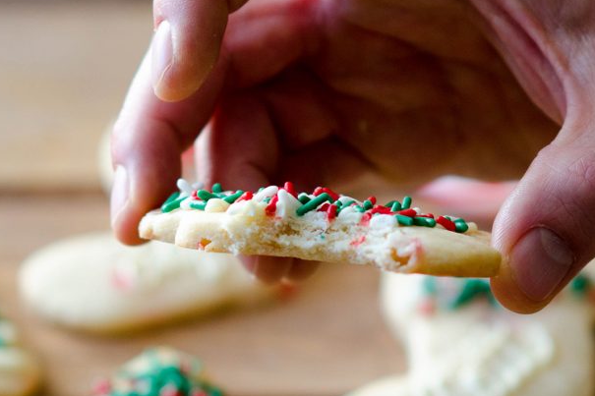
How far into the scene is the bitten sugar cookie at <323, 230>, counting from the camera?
Approximately 27.3cm
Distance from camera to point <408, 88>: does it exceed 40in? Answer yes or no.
No
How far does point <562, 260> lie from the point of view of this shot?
Approximately 29.2cm
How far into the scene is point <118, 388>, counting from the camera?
Approximately 39.9cm
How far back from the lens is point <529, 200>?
Approximately 28.7cm
